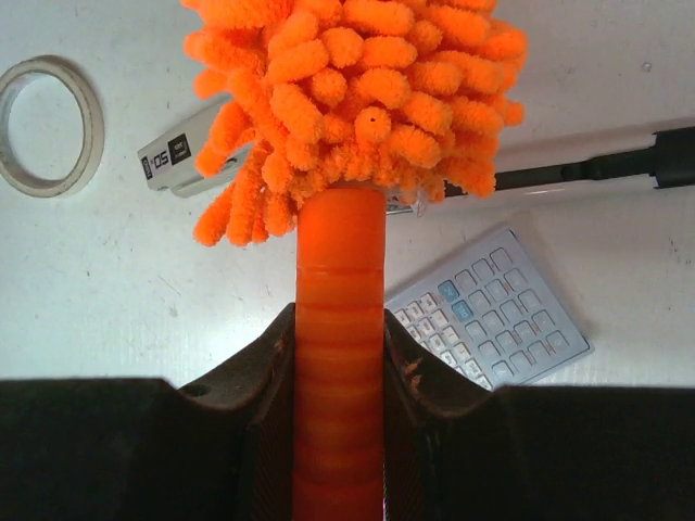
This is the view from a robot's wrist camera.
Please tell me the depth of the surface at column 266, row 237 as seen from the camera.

4.5 inches.

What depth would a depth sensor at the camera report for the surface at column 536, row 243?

9.0 inches.

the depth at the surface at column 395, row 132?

3.9 inches.

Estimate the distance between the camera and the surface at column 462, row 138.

4.3 inches.

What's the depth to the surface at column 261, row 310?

11.0 inches.

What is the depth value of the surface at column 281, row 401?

3.3 inches.

